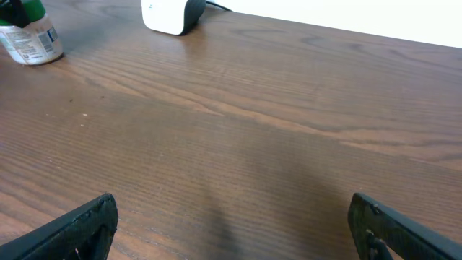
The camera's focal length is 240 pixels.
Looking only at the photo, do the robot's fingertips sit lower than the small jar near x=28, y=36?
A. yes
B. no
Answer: A
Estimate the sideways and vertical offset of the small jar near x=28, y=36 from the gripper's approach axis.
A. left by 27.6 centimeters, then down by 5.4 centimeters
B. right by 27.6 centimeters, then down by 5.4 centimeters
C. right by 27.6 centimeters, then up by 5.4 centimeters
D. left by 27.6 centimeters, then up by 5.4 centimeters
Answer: D
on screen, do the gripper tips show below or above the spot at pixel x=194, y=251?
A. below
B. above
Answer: B
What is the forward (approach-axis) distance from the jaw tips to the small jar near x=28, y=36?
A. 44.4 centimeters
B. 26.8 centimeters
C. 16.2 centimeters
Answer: B
